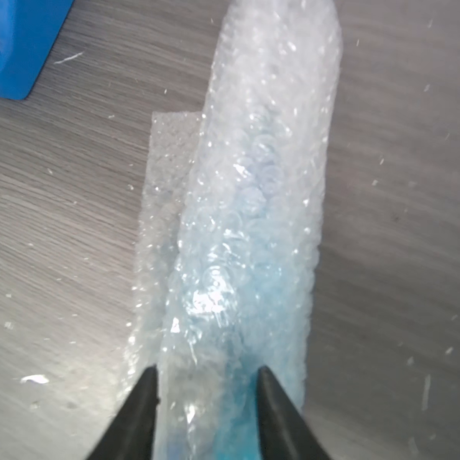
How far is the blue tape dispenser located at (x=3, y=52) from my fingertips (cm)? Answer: Approximately 22.3 cm.
